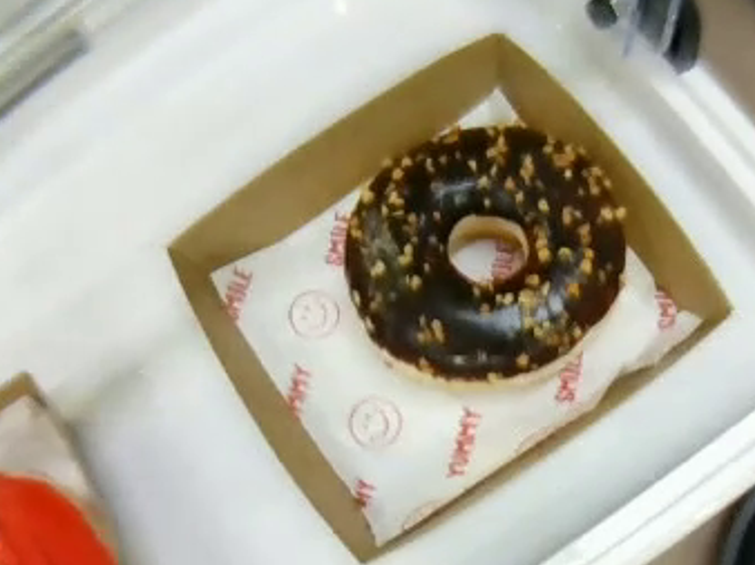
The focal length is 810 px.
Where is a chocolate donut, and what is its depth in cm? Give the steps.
Pixel: (517, 184)
Edges: (344, 262), (625, 246)
Size in the image = sqrt((625 - 344)^2 + (262 - 246)^2) = 281 px
True size ≈ 9.3 cm
Distance from the camera = focal length * true size / size in the image = 810 * 9.3 / 281 = 26.8 cm
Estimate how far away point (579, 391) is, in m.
0.27
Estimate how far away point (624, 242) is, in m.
0.26
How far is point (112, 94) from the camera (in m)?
0.32
